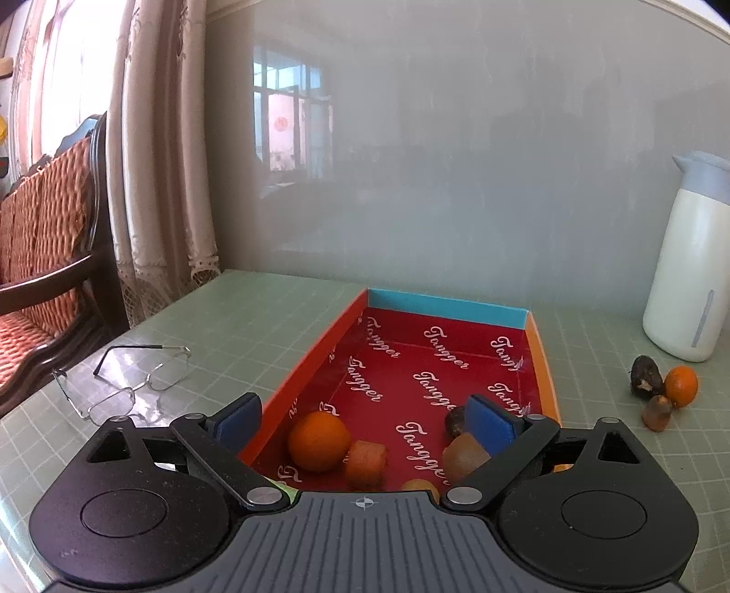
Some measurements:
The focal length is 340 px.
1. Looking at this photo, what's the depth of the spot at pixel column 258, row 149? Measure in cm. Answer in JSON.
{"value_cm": 55.1}
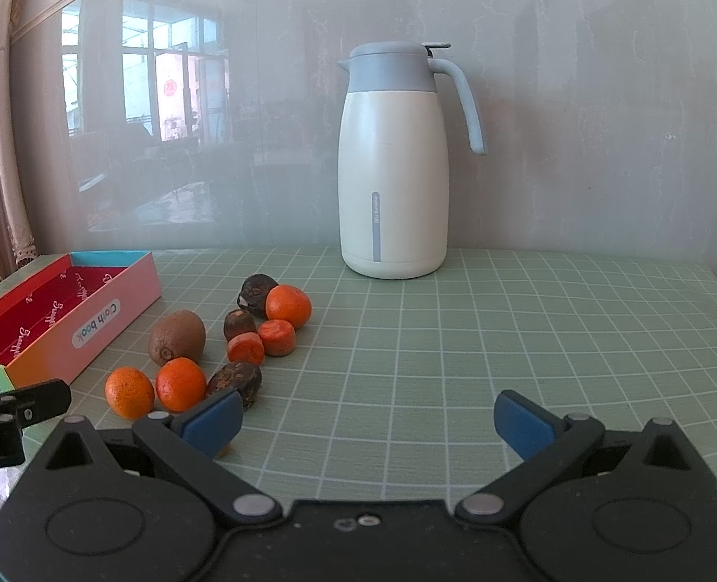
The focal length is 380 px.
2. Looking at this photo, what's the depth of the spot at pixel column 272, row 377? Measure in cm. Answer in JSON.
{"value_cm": 30.9}
